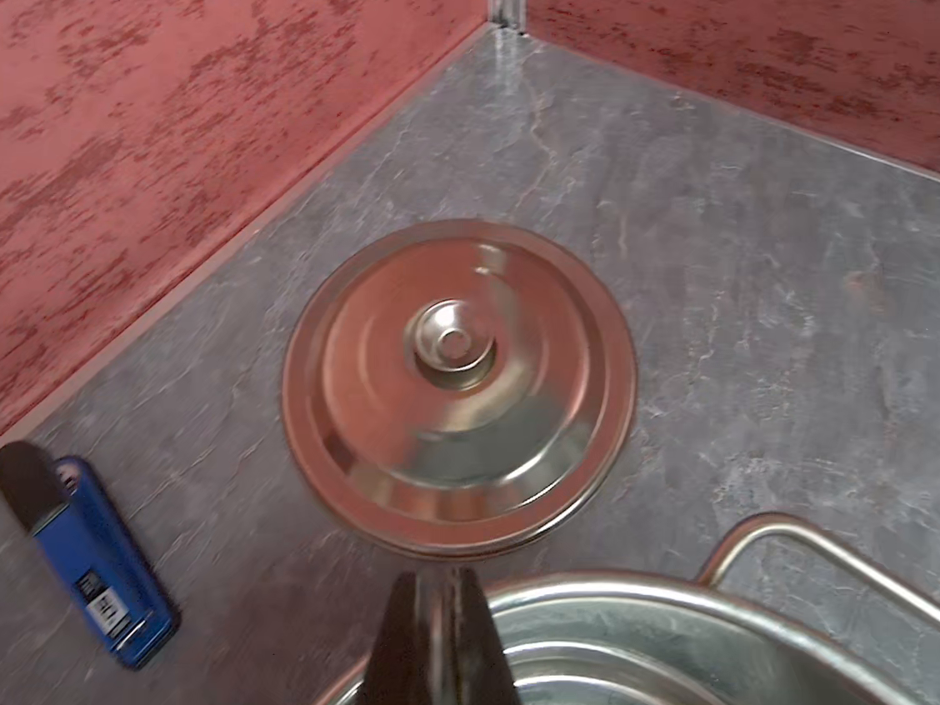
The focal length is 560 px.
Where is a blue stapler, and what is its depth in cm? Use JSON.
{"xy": [51, 492], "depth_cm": 34.7}
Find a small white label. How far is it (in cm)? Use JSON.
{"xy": [107, 610], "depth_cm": 31.9}
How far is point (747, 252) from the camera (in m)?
0.462
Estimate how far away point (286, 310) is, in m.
0.476
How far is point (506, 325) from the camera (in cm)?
42.4
